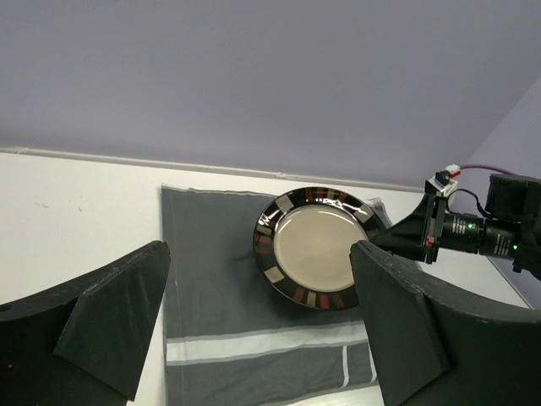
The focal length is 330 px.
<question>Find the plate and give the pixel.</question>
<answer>314,245</answer>
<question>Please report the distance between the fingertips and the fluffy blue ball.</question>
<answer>No fluffy blue ball in view, so I can't say.</answer>
